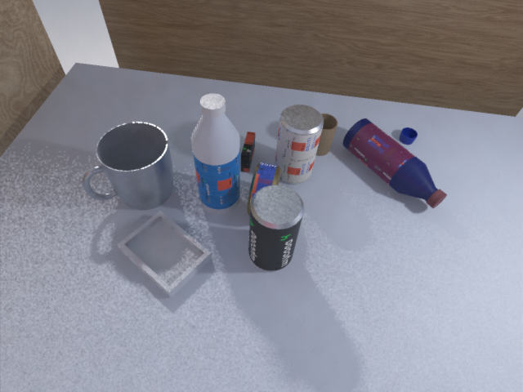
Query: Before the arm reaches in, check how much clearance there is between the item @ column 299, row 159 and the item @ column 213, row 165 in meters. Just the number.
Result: 0.074
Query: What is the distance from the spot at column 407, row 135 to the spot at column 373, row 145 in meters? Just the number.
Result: 0.141
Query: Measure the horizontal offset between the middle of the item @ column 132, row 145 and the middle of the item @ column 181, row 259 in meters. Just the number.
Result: 0.129
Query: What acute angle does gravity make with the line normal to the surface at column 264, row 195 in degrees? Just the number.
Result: 0
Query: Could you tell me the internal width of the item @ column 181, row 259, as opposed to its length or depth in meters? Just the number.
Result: 0.065
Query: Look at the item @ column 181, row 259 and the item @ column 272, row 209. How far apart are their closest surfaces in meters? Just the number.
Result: 0.054
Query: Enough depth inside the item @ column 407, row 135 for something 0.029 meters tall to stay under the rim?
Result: no
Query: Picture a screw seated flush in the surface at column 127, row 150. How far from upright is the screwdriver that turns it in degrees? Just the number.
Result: 87
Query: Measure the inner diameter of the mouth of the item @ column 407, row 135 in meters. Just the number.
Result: 0.028
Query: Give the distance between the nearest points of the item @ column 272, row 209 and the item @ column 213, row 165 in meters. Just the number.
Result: 0.061
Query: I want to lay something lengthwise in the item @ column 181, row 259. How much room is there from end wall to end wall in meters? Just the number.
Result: 0.095
